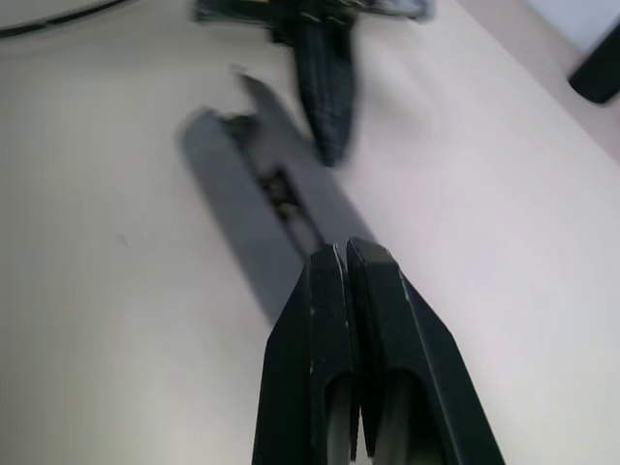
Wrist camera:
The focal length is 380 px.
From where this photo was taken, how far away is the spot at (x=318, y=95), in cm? 17.5 centimetres from the camera.
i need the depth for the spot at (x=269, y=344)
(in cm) It's roughly 6.4 centimetres from the lens.
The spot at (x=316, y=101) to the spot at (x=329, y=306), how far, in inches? Just about 5.1 inches.
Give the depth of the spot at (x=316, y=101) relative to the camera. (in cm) Looks like 17.4 centimetres.
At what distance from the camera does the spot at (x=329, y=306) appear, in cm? Roughly 6.7 centimetres from the viewpoint.
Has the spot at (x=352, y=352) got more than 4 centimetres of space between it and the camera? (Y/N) Y.
